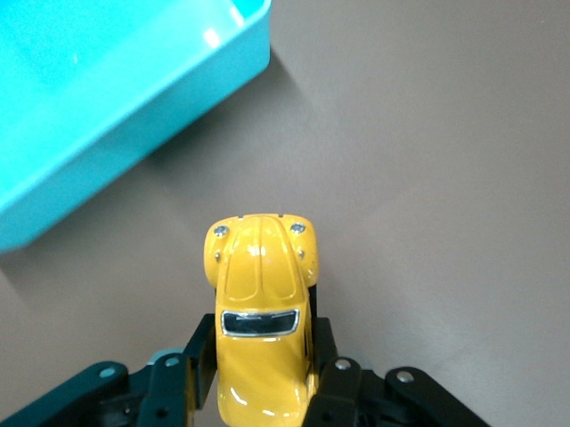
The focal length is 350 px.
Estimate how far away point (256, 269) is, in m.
0.134
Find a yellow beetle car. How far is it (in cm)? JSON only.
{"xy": [260, 257], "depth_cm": 13.5}
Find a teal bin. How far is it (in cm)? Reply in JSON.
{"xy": [103, 77], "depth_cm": 31.5}
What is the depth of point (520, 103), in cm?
29.7
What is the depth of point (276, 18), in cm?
30.4
